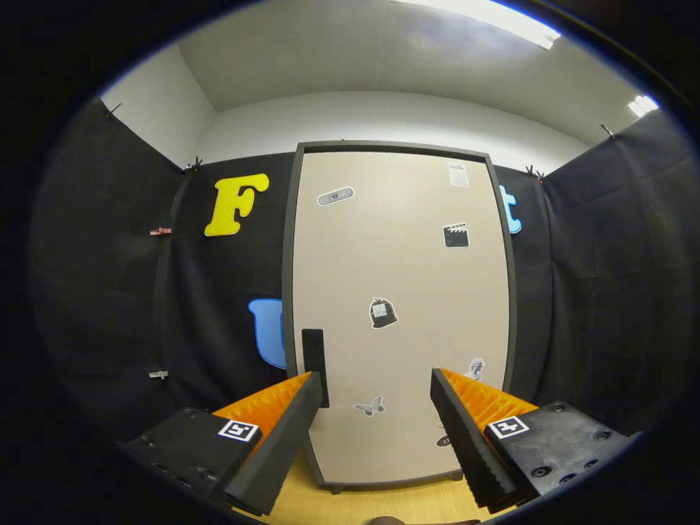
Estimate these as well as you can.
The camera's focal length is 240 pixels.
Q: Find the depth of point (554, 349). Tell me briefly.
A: It's 72.1 cm away.
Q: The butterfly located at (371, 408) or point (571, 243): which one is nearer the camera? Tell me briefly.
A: The butterfly located at (371, 408) sits closer.
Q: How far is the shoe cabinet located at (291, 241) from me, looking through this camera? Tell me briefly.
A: Close to 37.1 cm.
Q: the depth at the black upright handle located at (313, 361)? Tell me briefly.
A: I'd say 32.9 cm.
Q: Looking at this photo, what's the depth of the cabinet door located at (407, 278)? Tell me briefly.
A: Somewhere near 35.5 cm.
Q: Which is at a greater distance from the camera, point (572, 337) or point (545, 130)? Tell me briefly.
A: Point (545, 130) is the farther one.
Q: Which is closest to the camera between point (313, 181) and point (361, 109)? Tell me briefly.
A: Closer: point (313, 181)
